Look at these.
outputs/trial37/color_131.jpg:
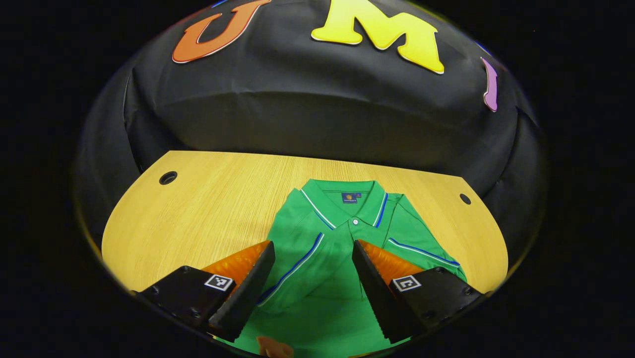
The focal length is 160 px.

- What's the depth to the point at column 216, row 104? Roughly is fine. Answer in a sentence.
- The estimated depth of the point at column 216, row 104 from the camera is 0.29 m.
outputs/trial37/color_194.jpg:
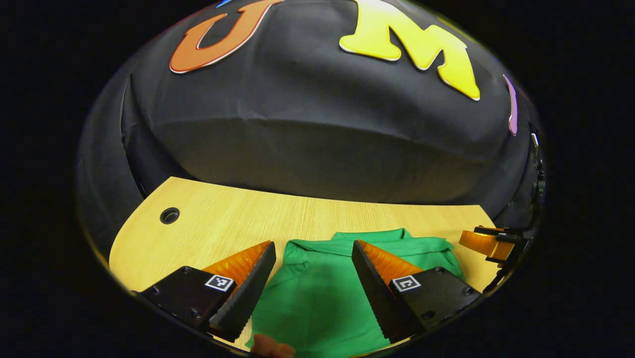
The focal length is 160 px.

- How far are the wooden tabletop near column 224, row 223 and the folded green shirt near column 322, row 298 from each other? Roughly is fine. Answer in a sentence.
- The straight-line distance between the wooden tabletop near column 224, row 223 and the folded green shirt near column 322, row 298 is 0.22 m.
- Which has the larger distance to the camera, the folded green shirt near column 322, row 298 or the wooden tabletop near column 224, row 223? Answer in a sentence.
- Of the folded green shirt near column 322, row 298 and the wooden tabletop near column 224, row 223, the camera is farther from the wooden tabletop.
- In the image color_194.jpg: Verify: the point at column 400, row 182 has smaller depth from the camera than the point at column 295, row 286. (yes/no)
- no
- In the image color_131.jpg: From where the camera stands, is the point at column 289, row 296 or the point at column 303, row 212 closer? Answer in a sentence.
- Of the point at column 289, row 296 and the point at column 303, row 212, the shallower in depth is the point at column 289, row 296.
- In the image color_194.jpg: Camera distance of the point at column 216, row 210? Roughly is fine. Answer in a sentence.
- From the lens, the point at column 216, row 210 is about 0.27 m away.
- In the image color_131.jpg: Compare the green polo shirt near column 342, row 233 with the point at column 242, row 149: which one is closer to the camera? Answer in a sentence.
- Of the green polo shirt near column 342, row 233 and the point at column 242, row 149, the one in front from the camera's view is the green polo shirt near column 342, row 233.
